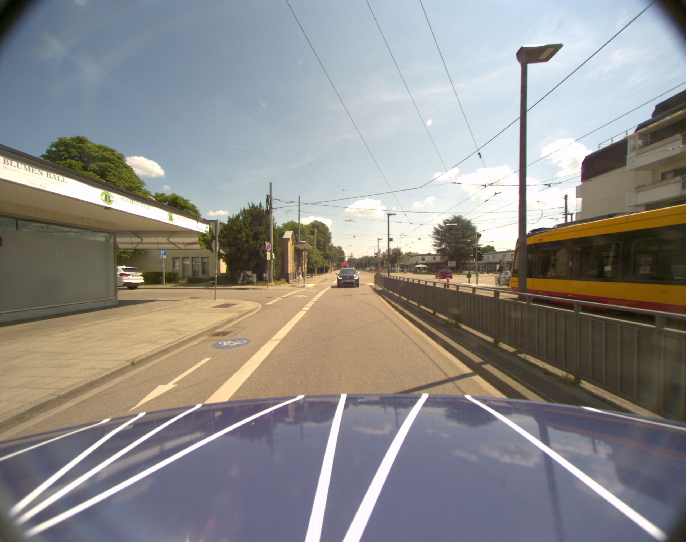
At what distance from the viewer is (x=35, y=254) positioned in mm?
6585

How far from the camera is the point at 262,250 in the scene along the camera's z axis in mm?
22139

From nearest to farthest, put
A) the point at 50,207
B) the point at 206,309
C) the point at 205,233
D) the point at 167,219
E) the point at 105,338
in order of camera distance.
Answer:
the point at 105,338 < the point at 50,207 < the point at 167,219 < the point at 206,309 < the point at 205,233

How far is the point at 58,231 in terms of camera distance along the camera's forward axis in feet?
27.8

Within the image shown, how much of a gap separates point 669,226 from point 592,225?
6.76ft

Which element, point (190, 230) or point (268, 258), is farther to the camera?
point (268, 258)

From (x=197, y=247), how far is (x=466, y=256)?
7660 centimetres

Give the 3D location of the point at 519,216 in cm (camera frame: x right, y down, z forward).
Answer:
(259, -85, 356)

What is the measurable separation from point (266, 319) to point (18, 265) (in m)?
6.35

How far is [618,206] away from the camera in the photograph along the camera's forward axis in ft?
67.5

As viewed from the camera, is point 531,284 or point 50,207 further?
point 531,284

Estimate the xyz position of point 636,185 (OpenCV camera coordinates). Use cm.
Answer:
(2292, -688, 1891)

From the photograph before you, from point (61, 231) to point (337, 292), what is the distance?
1253 cm

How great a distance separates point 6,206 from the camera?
593 cm

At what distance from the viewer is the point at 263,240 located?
2027cm

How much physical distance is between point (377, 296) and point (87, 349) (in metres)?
11.1

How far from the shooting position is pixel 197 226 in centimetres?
1024

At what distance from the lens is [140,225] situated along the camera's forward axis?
863cm

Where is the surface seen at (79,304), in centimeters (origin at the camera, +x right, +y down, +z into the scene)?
(-844, 97, 768)

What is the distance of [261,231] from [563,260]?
19.5 metres

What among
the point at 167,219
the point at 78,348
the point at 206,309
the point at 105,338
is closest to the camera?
the point at 78,348

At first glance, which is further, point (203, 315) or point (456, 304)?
point (203, 315)

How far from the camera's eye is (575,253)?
9.05 meters
